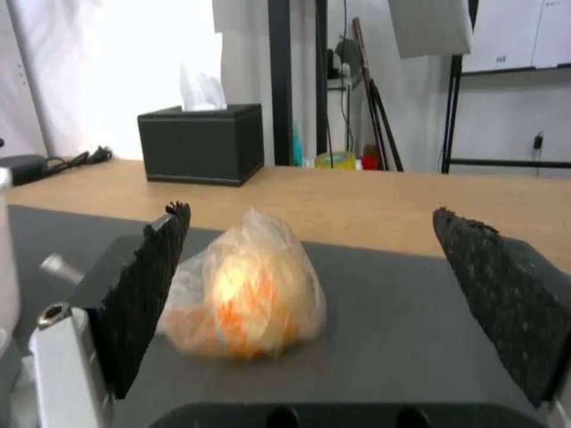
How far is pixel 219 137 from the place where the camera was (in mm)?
485

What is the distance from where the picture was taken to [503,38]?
2010 mm

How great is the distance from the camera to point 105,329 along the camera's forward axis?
7.2cm

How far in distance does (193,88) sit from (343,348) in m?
0.468

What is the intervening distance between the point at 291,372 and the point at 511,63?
2569 millimetres

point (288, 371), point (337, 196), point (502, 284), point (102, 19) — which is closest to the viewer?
point (502, 284)

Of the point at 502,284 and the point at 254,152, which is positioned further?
the point at 254,152

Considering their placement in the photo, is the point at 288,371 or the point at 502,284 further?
the point at 288,371

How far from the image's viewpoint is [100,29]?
2.137 ft

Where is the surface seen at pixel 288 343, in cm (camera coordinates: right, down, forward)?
(0.2, 7.3, 22.0)

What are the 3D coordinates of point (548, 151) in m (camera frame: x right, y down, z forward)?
(2.076, -0.374, 2.288)

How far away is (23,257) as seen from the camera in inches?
13.80

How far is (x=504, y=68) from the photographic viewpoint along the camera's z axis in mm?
2053

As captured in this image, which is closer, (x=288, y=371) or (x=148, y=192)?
(x=288, y=371)

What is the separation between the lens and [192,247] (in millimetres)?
344

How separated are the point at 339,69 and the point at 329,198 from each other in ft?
4.770

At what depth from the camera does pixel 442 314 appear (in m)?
0.244

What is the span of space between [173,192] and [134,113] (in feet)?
0.955

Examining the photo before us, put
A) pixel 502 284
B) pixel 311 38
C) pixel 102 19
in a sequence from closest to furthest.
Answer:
pixel 502 284 → pixel 102 19 → pixel 311 38

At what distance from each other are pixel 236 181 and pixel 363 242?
24.9cm

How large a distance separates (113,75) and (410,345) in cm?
74.4

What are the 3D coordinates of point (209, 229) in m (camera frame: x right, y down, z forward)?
(-0.102, 0.014, 0.382)

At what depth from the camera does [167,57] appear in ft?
2.038
